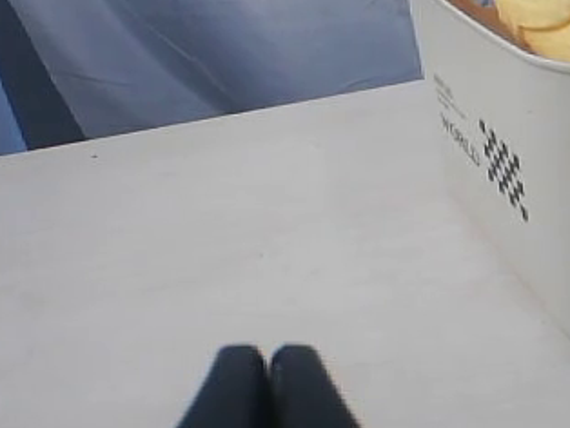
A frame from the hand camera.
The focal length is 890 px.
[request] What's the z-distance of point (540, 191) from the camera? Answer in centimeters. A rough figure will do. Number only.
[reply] 37
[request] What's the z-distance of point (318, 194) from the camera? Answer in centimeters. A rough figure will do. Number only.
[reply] 57
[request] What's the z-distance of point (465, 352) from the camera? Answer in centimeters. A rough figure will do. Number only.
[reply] 42
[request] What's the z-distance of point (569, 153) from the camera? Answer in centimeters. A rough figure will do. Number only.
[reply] 34
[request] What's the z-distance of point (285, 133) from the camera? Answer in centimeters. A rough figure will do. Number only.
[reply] 66
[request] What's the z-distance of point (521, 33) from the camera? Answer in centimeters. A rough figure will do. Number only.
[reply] 45
